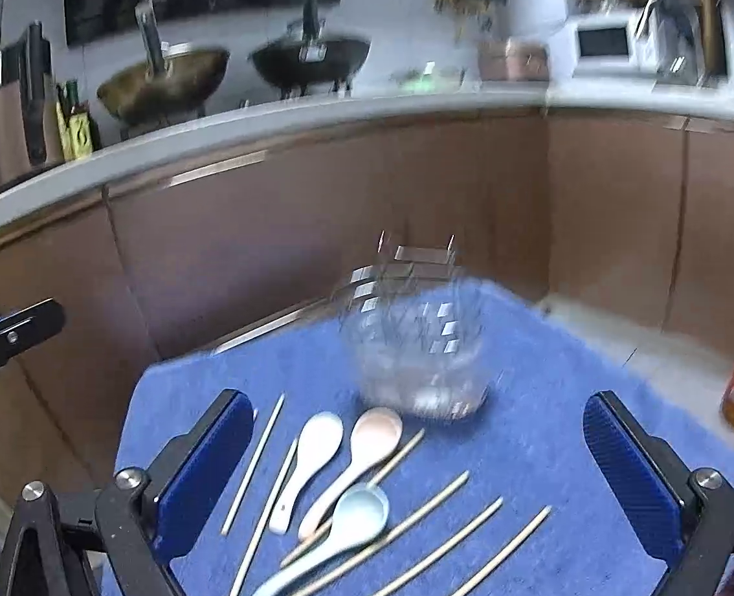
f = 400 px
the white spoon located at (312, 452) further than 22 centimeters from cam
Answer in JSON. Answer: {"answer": true}
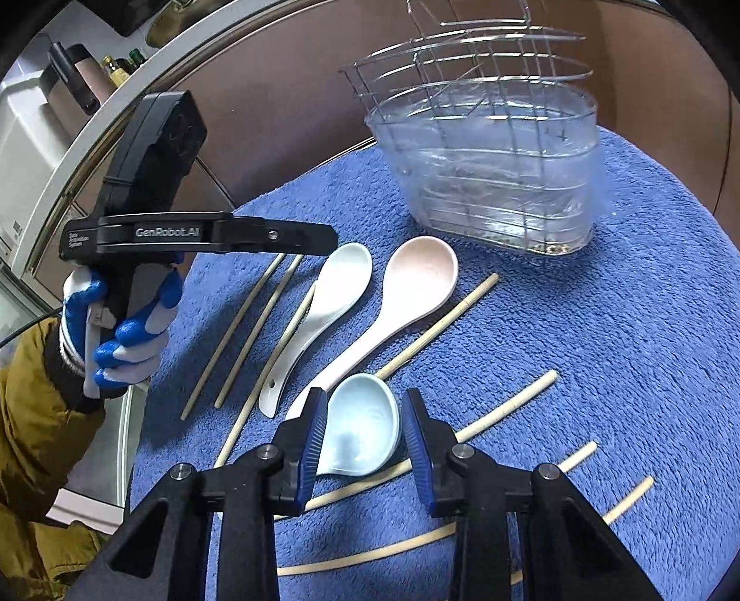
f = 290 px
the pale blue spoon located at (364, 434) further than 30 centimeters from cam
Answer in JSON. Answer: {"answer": false}
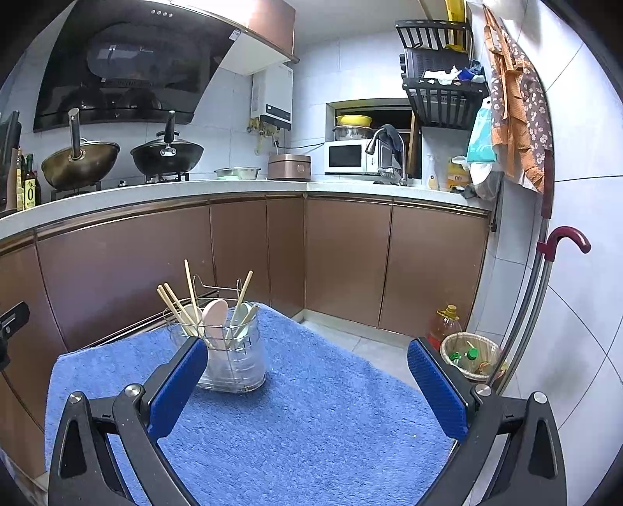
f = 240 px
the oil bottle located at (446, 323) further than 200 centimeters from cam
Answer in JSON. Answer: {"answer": false}
